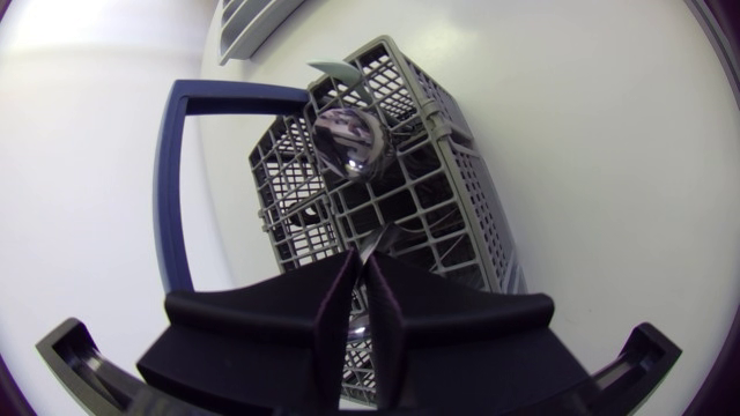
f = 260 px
- pixel of the spoon: (347, 146)
- depth at the spot at pixel (332, 102): 0.145 m
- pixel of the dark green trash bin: not in this picture
